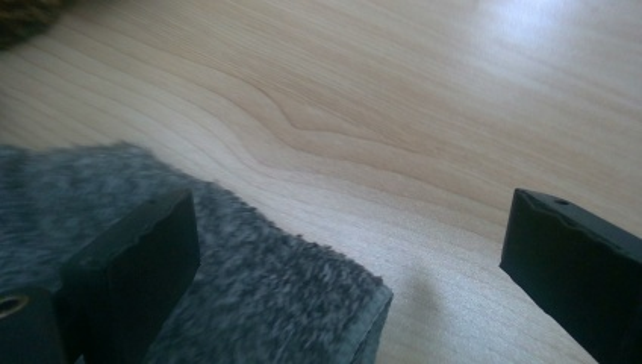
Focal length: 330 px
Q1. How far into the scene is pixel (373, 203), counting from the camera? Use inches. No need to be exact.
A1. 6

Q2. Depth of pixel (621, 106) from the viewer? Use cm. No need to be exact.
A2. 17

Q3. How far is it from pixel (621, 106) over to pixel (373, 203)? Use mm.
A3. 144

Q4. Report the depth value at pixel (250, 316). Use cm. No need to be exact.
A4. 11

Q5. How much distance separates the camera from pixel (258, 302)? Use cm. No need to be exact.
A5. 11

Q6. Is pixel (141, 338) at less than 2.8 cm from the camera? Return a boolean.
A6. false

